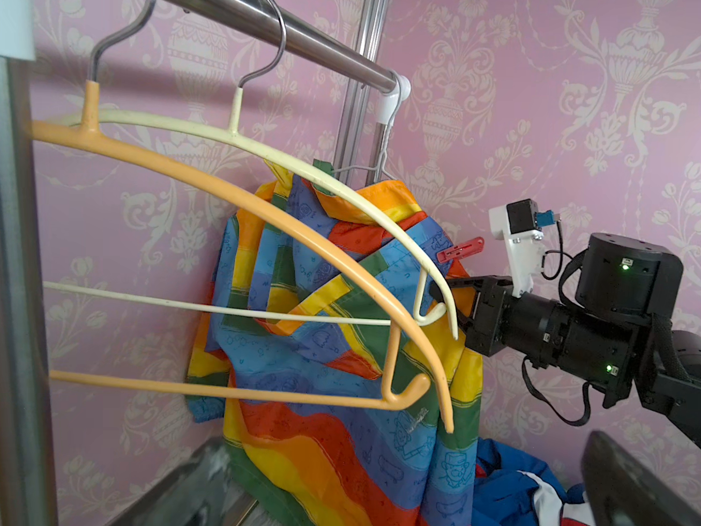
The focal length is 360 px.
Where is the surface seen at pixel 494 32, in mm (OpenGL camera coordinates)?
(253, 377, -582)

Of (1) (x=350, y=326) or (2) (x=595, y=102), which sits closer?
(1) (x=350, y=326)

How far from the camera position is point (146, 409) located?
2.097 ft

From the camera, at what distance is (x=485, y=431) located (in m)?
0.74

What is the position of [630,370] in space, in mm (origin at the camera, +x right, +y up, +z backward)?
(239, -86, -277)

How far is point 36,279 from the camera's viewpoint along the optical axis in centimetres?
16.0

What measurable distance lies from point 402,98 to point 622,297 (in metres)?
0.32

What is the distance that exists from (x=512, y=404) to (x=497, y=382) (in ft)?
0.17

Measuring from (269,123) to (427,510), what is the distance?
1.838 ft

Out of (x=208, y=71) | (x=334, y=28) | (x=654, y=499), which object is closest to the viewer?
(x=654, y=499)

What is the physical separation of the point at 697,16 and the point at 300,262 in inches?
25.24

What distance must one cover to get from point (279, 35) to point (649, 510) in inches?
10.42

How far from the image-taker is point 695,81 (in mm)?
439

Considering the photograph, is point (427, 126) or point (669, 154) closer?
point (669, 154)

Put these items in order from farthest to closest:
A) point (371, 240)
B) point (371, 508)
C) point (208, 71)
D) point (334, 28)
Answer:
point (334, 28) > point (208, 71) > point (371, 508) > point (371, 240)

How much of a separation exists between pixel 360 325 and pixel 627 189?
47.5 centimetres

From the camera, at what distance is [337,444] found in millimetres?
539

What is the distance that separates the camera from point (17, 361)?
16.8cm

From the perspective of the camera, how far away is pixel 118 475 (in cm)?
64.7

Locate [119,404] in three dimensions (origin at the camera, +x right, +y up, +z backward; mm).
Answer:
(-327, -191, -597)

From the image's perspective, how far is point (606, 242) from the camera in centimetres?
26.8

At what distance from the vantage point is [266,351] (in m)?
0.56
